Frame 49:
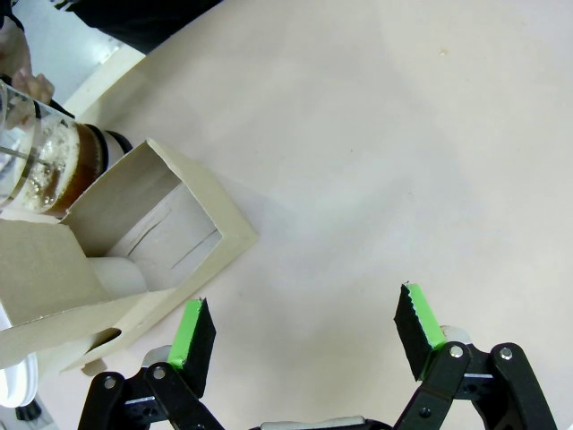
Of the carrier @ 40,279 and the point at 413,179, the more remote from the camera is the point at 413,179.
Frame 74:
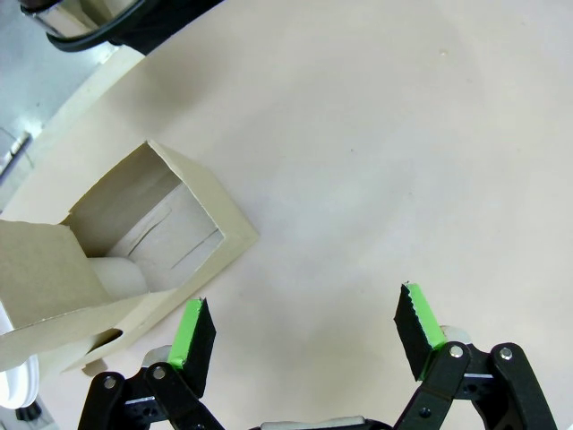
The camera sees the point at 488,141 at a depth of 24.3 cm.
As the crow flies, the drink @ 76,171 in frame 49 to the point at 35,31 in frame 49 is 237.7 cm.
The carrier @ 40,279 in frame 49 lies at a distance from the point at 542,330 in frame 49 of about 37.6 cm.
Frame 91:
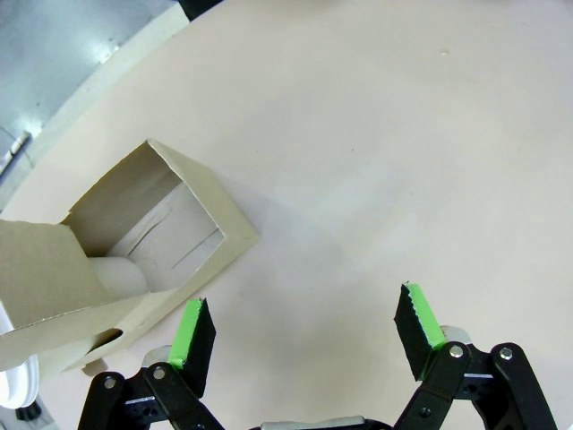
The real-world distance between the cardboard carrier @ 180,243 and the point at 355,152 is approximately 17.0 cm.
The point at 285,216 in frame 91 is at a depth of 26.5 cm.
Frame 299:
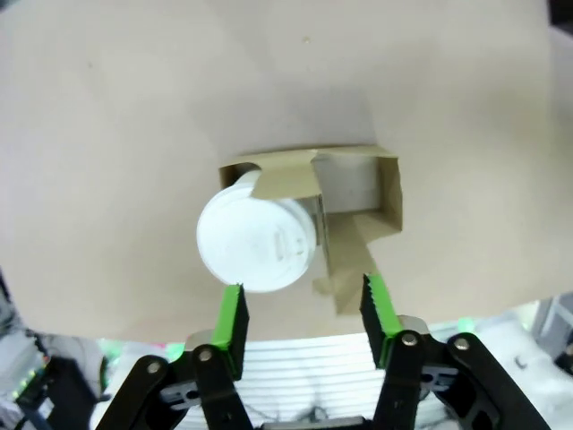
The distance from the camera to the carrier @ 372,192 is 40.0 cm.
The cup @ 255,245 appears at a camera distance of 23.9 cm.
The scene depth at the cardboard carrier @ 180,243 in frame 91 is 27.7 cm.
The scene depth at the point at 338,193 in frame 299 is 40.1 cm.
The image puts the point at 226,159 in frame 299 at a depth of 39.0 cm.
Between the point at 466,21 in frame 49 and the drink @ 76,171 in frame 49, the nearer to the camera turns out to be the drink @ 76,171 in frame 49.
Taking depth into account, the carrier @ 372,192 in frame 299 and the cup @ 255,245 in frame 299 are 21.4 cm apart.
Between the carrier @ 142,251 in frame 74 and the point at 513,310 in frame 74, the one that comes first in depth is the point at 513,310 in frame 74.
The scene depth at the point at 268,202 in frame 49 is 26.8 cm.
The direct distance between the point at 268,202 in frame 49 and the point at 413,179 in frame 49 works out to 12.1 cm.
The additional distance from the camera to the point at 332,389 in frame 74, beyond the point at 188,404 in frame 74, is 16.8 cm.
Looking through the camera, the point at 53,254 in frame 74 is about 15.5 cm away.
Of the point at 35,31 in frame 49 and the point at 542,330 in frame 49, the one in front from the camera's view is the point at 542,330 in frame 49.
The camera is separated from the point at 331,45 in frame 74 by 27.3 cm.
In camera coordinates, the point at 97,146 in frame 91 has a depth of 30.3 cm.
